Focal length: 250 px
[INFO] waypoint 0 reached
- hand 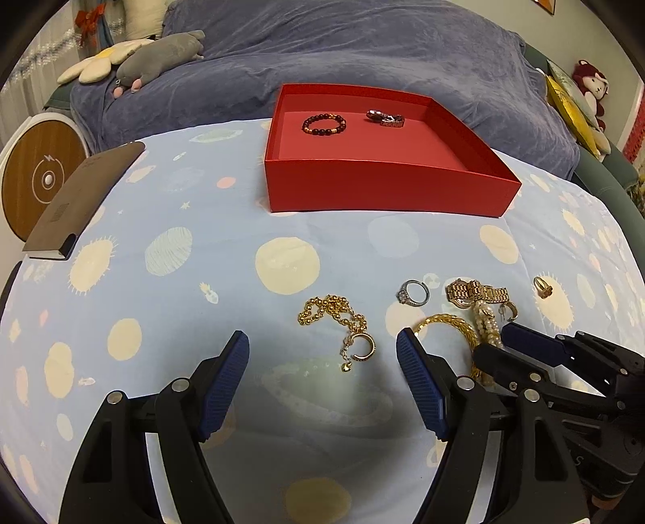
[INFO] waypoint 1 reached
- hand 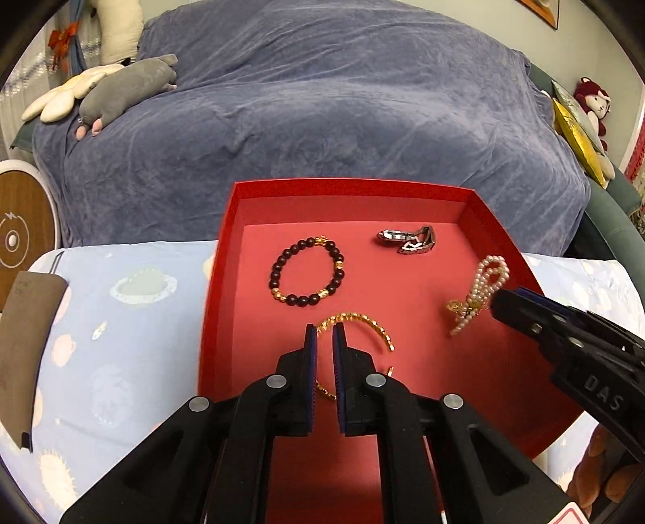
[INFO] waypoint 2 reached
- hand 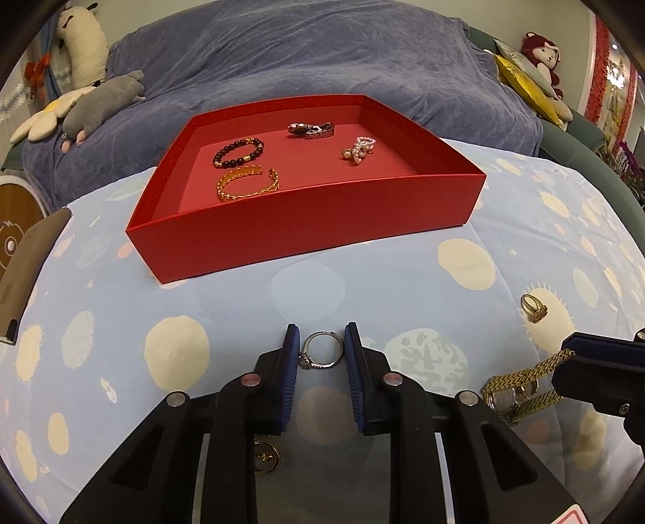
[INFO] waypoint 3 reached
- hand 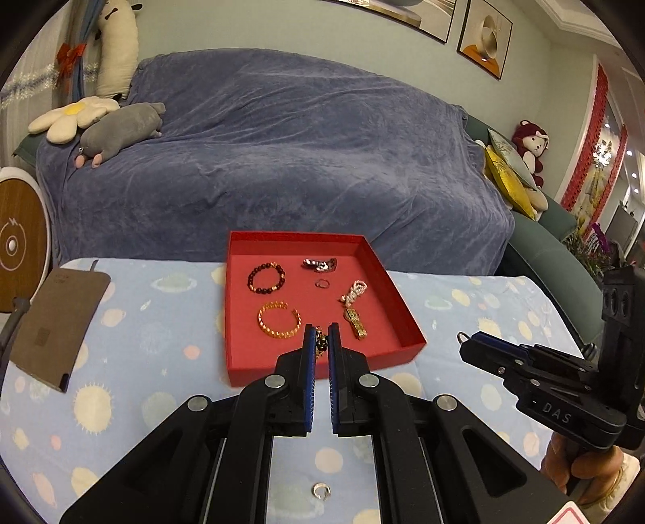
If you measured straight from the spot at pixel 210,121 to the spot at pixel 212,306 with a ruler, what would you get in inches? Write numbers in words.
thirty-nine inches
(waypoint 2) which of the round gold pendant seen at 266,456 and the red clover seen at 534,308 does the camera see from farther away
the red clover
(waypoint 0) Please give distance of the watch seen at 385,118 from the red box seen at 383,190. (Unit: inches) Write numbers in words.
eight inches
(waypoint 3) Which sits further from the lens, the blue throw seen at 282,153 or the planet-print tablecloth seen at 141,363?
the blue throw
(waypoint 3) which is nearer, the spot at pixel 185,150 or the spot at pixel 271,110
the spot at pixel 185,150
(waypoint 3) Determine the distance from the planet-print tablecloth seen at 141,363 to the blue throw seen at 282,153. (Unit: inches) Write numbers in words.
thirty-three inches
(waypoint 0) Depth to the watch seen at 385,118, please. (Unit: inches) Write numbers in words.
twelve inches
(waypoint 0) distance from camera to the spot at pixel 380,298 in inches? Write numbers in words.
six inches
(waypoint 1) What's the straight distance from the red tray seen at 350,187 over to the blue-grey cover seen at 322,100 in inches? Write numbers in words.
eighteen inches
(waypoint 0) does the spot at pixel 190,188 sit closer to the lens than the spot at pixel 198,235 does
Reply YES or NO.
NO
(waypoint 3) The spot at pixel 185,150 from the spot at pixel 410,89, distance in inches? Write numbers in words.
fifty-one inches
